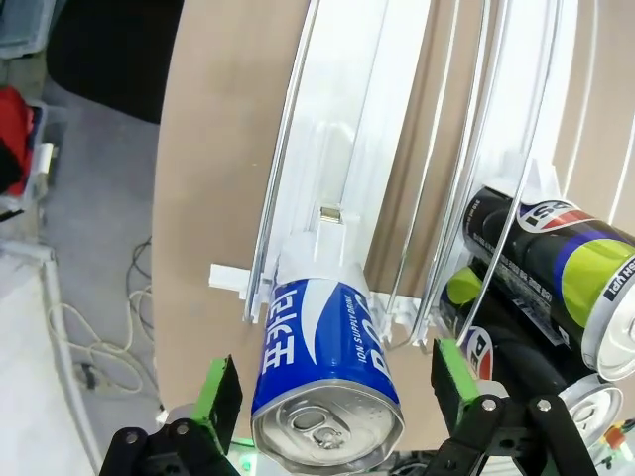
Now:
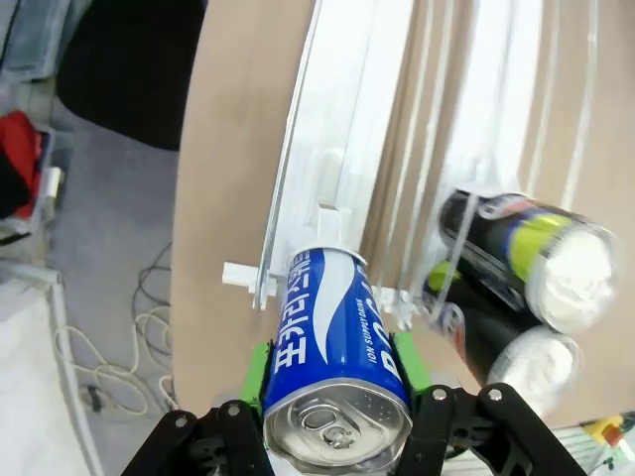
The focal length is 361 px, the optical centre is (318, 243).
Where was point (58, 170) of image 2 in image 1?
[50, 145]
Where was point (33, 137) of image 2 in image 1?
[25, 113]
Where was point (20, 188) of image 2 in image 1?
[12, 166]
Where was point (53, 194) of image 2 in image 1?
[45, 171]
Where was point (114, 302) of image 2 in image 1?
[108, 280]
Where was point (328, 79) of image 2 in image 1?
[339, 48]
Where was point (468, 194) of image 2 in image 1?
[503, 197]
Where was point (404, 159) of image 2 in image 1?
[426, 147]
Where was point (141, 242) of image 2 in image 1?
[135, 218]
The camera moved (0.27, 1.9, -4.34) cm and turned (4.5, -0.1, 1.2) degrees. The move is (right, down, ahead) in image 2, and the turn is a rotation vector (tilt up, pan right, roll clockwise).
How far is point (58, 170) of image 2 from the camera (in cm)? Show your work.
Same point in image 1: (50, 145)
Lens distortion: too large to triangulate
Estimated depth ≈ 100.2 cm
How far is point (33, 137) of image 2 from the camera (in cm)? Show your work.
Same point in image 1: (25, 113)
Lens distortion: too large to triangulate
Estimated depth ≈ 89.3 cm
